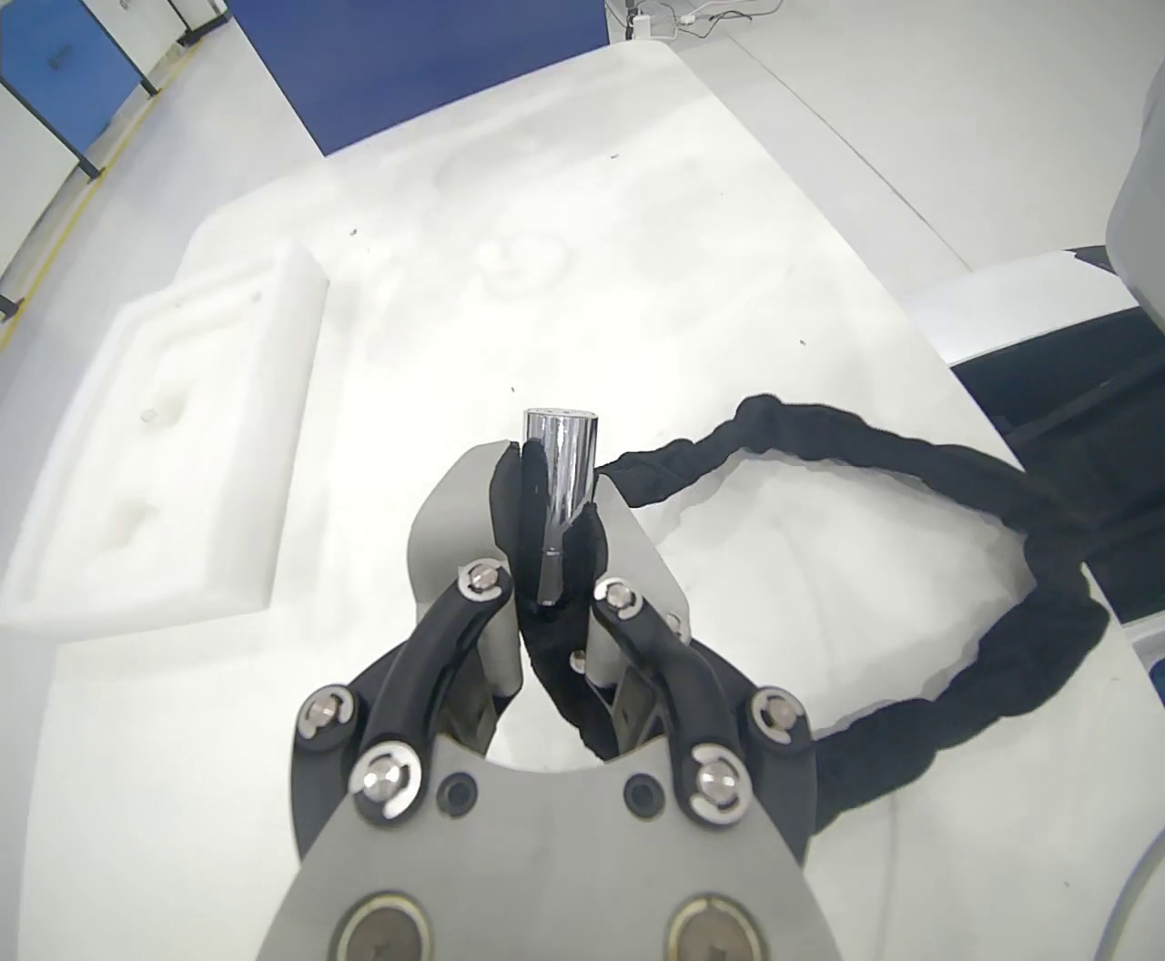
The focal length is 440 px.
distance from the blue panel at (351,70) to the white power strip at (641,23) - 1.878m
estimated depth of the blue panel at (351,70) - 0.491m
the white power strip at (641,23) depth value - 1.630m
